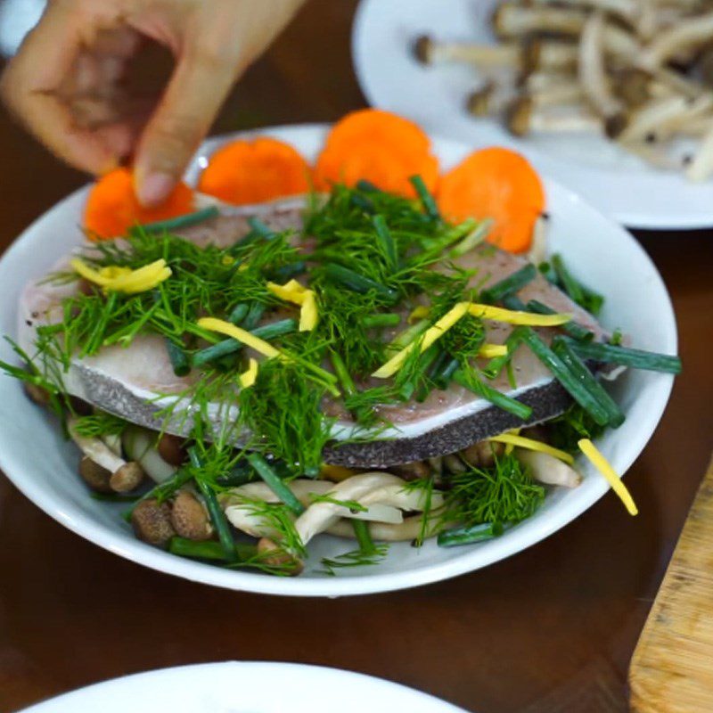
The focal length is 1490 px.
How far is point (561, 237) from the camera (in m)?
0.561
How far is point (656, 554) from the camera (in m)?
0.482
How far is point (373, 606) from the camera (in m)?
0.465
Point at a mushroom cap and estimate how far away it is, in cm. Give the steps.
Position in the image: (152, 522)
Endpoints: (142, 501), (165, 546)
Apparent size = sqrt((165 - 142)^2 + (546 - 501)^2) = 51 px
True size ≈ 1.6 cm
Distance = focal length * true size / apparent size = 1490 * 1.6 / 51 = 46.7 cm
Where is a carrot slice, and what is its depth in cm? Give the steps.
Position in the image: (376, 153)
Endpoints: (322, 151), (435, 157)
Apparent size = sqrt((435 - 322)^2 + (157 - 151)^2) = 113 px
True size ≈ 4.4 cm
Distance = focal length * true size / apparent size = 1490 * 4.4 / 113 = 58.0 cm
